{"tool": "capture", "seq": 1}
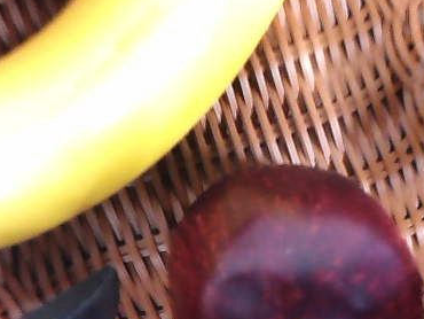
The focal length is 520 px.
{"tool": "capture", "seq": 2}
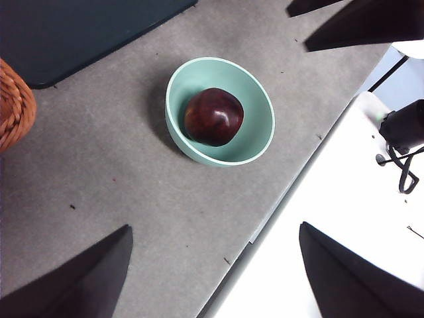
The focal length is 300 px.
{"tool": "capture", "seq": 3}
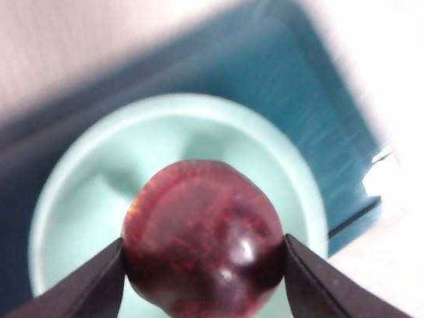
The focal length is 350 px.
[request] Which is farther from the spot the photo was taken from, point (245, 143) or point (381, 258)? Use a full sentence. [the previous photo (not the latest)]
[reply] When point (245, 143) and point (381, 258) are compared by camera distance, the farther is point (381, 258).
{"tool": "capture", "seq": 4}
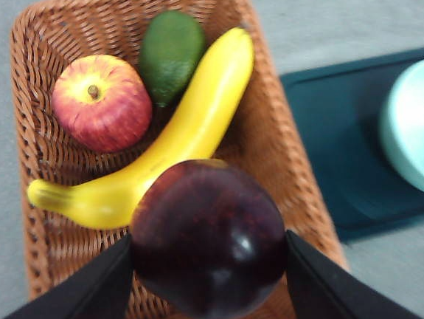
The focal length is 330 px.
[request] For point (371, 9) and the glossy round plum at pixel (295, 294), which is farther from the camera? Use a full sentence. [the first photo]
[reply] As for point (371, 9) and the glossy round plum at pixel (295, 294), the farther away is point (371, 9).
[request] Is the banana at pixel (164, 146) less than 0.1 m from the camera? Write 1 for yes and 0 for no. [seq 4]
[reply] 0
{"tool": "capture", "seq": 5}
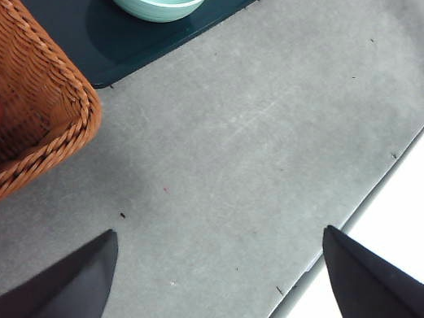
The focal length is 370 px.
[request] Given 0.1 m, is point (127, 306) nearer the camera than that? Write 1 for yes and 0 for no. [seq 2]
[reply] 0
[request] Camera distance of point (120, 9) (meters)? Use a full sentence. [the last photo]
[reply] The estimated depth of point (120, 9) from the camera is 0.376 m.
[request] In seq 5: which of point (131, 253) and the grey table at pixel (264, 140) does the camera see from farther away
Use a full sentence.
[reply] Depth comparison of point (131, 253) and the grey table at pixel (264, 140): the farther is the grey table at pixel (264, 140).
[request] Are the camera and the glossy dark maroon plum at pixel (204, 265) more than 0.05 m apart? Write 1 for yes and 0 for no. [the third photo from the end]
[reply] 1
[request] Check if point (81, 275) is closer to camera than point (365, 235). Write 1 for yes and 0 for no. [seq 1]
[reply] 0
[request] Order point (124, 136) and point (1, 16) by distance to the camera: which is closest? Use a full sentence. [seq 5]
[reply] Of point (124, 136) and point (1, 16), the shallower in depth is point (1, 16).
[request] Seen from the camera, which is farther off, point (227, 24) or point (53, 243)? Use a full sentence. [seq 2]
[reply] Measured from the camera, the farther of point (227, 24) and point (53, 243) is point (227, 24).
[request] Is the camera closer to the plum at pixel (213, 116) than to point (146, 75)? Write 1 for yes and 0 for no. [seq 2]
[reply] 1
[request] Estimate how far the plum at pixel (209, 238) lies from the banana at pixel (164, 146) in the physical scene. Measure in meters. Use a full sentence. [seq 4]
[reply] The banana at pixel (164, 146) and the plum at pixel (209, 238) sit about 0.162 m from each other.
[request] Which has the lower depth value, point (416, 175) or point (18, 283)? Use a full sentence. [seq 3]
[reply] Between point (416, 175) and point (18, 283), the one more in the foreground is point (18, 283).
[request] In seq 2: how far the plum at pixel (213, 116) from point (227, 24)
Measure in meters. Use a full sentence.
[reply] Going straight from the plum at pixel (213, 116) to point (227, 24) covers 0.192 m.
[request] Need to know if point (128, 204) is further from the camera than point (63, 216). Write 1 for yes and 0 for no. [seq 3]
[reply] 1
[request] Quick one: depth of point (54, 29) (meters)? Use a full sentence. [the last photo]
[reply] Relative to the camera, point (54, 29) sits at a depth of 0.346 m.
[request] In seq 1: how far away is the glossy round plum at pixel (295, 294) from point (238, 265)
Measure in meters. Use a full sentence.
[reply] Measured in 3D, the distance from point (238, 265) to the glossy round plum at pixel (295, 294) is 0.013 m.
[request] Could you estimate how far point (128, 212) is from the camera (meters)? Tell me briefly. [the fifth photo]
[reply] Point (128, 212) is at a depth of 0.323 m.
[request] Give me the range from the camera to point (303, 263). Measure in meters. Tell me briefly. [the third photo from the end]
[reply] The camera sees point (303, 263) at a depth of 0.099 m.
